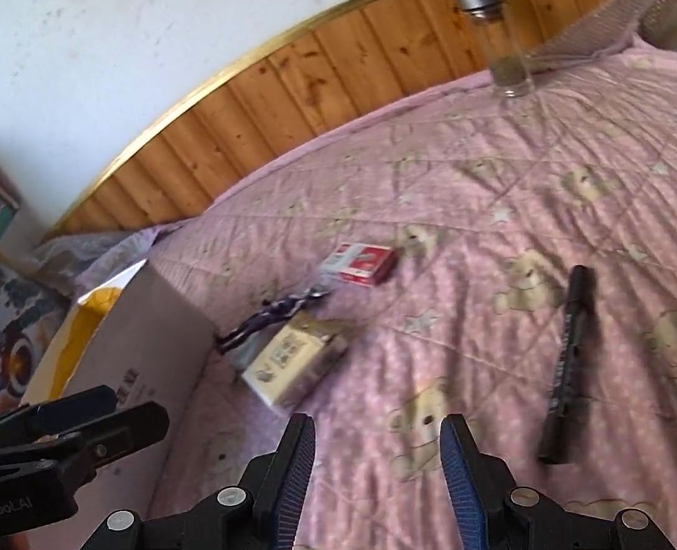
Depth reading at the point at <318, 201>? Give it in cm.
52.2
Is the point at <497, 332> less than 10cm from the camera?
No
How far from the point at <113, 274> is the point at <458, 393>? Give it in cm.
87.3
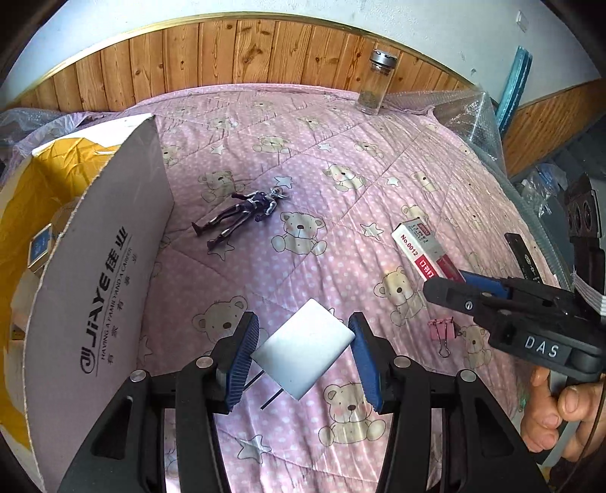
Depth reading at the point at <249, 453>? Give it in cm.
12.9
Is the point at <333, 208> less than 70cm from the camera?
Yes
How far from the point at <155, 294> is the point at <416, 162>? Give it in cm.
48.5
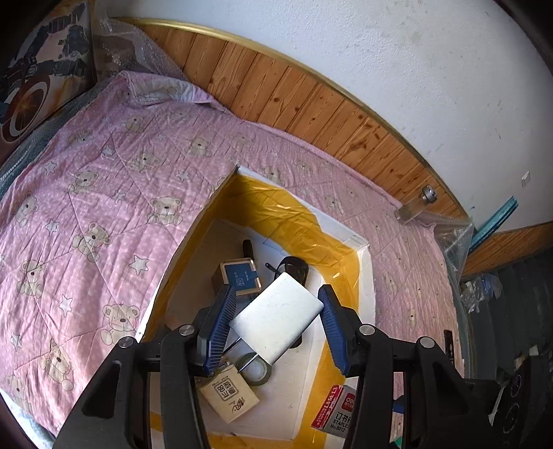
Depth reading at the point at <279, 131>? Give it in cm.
58.9
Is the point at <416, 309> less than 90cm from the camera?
Yes
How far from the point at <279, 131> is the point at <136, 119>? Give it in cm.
40.7
